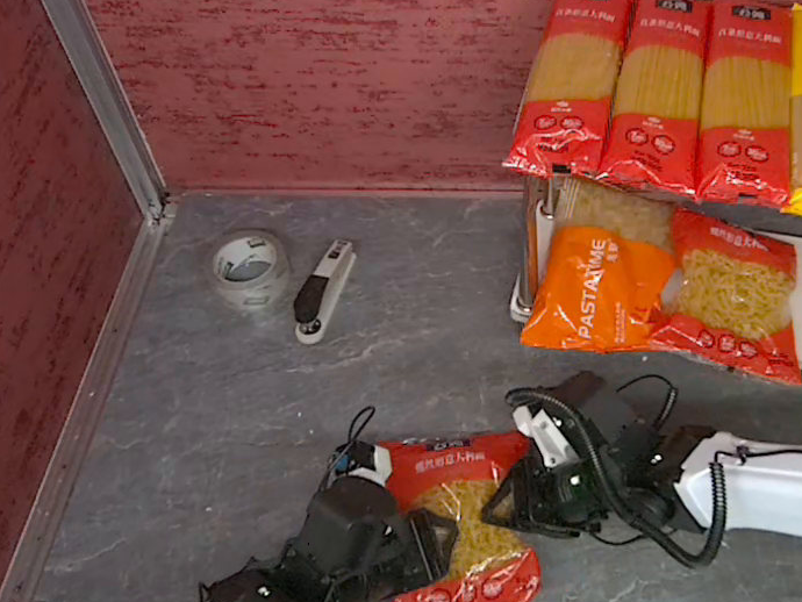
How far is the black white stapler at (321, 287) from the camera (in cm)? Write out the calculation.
Physical span ≈ 14.4 cm
Opposite edges: (297, 335), (345, 239)
Span in the image = √((345 − 297)² + (335 − 239)²) = 107 px
Focal length ≈ 840 px
Depth = focal length × physical span ÷ span in the image = 840 × 14.4 ÷ 107 = 113.0 cm
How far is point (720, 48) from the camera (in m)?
0.853
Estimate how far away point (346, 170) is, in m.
1.232
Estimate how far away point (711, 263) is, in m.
1.006
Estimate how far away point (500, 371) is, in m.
1.049
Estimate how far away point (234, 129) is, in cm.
117.9
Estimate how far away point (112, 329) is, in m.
1.143
